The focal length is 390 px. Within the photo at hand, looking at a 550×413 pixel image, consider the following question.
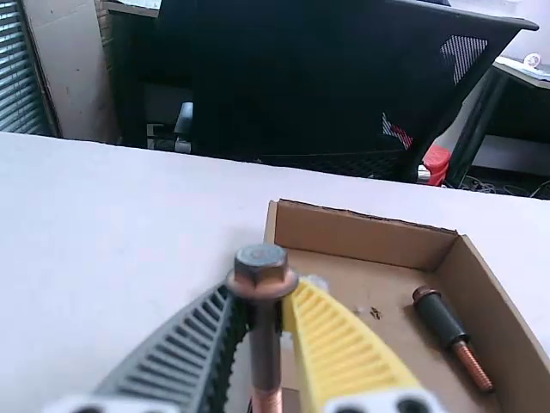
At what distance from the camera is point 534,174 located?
186.3 cm

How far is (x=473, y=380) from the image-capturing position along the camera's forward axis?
22.8 cm

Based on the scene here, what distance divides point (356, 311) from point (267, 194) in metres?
0.162

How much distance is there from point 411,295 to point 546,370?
9.8 centimetres

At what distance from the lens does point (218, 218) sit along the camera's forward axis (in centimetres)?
32.8

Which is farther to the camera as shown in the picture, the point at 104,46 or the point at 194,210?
the point at 104,46

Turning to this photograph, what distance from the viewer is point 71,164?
35.7cm

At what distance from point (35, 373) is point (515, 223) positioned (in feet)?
1.488

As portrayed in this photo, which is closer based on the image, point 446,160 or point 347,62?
point 347,62

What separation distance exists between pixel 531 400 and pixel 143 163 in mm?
352

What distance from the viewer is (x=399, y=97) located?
601mm

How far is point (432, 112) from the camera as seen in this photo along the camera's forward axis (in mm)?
612

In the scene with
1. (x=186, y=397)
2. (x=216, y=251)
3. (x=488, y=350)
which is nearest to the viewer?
(x=186, y=397)

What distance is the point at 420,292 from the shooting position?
265 millimetres

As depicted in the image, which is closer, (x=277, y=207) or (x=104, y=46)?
(x=277, y=207)

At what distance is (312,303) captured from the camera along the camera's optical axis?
103 millimetres

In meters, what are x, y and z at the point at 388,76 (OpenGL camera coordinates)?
(0.167, 0.192, -0.577)

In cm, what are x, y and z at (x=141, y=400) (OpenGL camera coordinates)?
(-2.5, -3.7, -7.4)

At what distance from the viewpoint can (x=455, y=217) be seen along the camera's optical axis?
16.29 inches

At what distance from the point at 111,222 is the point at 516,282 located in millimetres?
335

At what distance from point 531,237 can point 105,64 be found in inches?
39.51

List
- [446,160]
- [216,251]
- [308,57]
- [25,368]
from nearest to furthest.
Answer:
[25,368]
[216,251]
[308,57]
[446,160]

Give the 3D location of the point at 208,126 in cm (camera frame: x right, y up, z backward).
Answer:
(-10.9, 13.1, -63.8)
